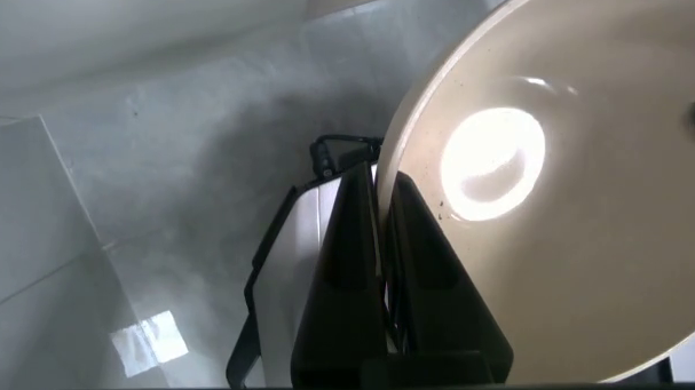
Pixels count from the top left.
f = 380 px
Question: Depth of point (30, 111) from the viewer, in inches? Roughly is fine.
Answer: 21

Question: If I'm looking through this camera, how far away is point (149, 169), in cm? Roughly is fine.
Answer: 64

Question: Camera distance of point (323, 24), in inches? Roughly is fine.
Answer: 25

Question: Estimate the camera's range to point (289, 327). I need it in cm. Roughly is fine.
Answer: 48

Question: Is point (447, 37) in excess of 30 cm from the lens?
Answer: Yes

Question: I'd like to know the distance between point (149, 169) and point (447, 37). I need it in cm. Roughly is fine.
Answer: 58

